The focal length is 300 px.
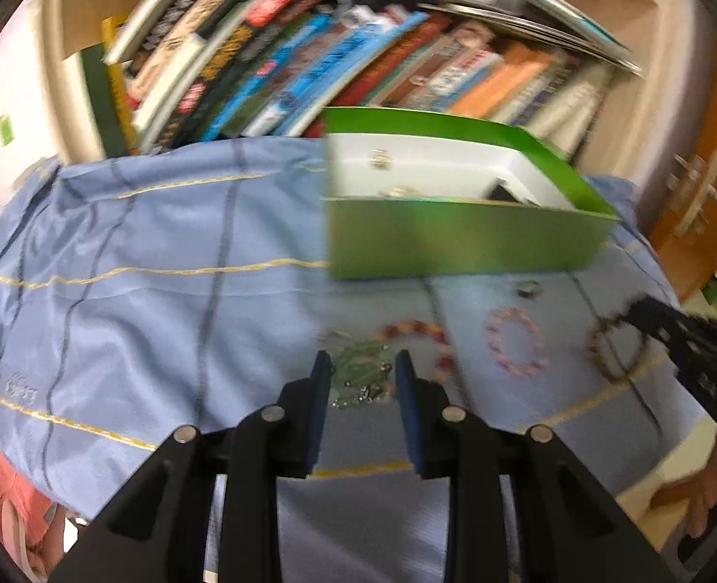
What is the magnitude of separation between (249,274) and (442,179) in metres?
0.250

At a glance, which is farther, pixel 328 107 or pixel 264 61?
pixel 328 107

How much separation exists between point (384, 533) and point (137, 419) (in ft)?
0.537

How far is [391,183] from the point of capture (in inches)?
12.46

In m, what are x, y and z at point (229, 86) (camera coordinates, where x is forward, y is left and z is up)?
(0.245, 0.145, 0.226)

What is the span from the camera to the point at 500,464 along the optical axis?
2.50 inches

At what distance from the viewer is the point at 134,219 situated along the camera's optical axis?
0.867ft

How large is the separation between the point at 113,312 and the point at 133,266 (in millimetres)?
53

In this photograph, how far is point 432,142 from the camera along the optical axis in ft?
1.086

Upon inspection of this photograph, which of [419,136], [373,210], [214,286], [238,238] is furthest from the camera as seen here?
[419,136]

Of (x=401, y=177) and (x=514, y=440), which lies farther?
(x=401, y=177)

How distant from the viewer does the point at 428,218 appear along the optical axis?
0.182m

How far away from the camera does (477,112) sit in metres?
0.312

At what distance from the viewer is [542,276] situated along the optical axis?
0.239 metres

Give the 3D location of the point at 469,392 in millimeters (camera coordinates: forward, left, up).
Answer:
(172, -71, -65)

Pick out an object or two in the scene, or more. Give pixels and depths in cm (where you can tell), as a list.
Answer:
- blue cloth [147, 290]: 20.2 cm
- dark brown bead bracelet [617, 352]
- red bead bracelet [424, 336]
- green box [456, 237]: 19.7 cm
- pink bead bracelet [513, 345]
- ring [527, 288]

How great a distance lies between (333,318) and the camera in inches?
7.93

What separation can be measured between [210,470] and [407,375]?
7.3 cm
